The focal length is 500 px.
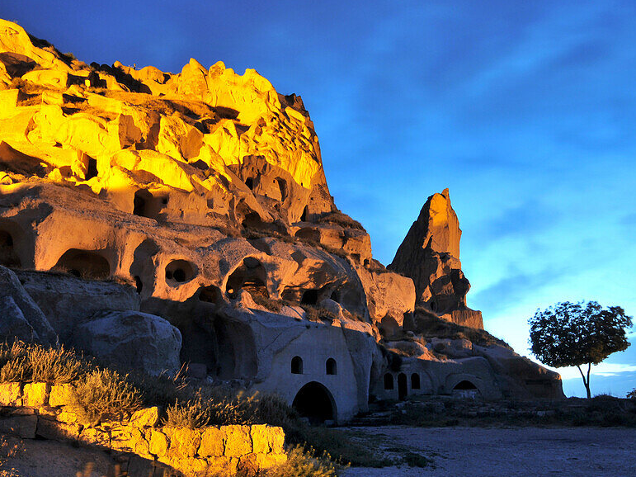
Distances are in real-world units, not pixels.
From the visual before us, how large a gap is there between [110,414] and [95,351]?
256 inches

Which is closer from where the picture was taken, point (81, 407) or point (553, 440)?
point (81, 407)

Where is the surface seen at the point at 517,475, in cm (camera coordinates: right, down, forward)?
(369, 438, 894)

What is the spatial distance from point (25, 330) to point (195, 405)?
4.43 metres

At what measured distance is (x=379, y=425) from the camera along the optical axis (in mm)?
22292

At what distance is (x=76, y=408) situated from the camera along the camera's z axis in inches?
234

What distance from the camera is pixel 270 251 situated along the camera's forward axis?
2922 cm

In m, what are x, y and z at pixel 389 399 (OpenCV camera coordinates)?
(4.24, 9.46, 29.01)

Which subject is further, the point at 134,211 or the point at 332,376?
the point at 134,211

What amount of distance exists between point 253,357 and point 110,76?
129 ft

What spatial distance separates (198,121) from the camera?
154 feet

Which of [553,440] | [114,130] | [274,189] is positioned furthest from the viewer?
[274,189]

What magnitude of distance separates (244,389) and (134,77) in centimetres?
4634

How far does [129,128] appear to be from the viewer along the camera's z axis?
38.3 meters

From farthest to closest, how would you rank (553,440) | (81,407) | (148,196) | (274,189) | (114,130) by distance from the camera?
(274,189)
(114,130)
(148,196)
(553,440)
(81,407)

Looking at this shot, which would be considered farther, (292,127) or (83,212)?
(292,127)

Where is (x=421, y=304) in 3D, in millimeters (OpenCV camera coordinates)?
(12869, 8118, 60996)

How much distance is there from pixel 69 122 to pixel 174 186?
1114 cm

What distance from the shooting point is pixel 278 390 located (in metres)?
21.1

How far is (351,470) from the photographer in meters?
9.22

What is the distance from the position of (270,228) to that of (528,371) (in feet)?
71.2

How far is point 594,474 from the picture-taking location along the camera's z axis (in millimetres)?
8937

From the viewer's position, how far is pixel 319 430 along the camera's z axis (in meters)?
13.3
